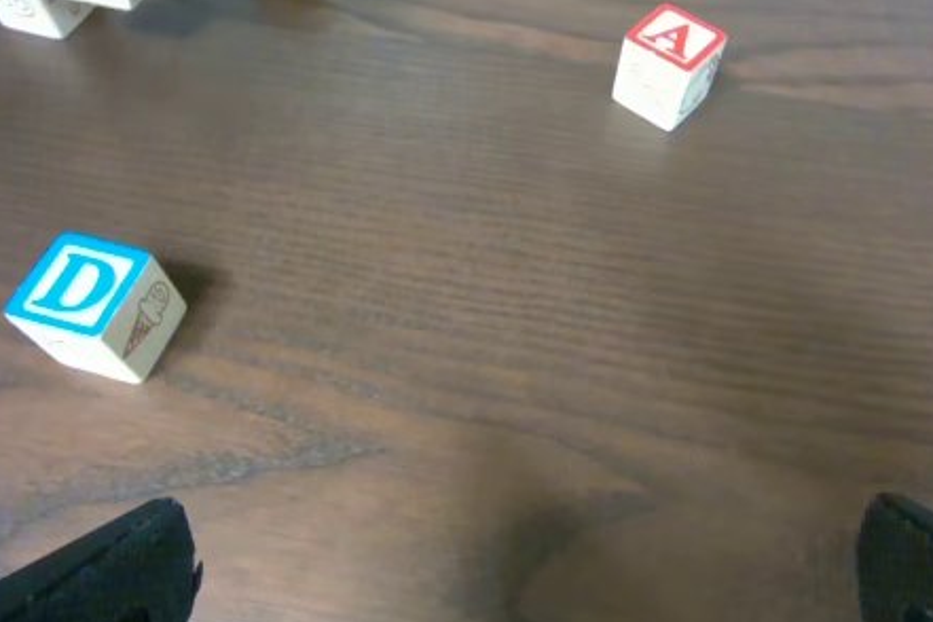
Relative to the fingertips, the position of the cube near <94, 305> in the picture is higher.
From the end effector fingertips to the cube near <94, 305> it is 15.3 centimetres.
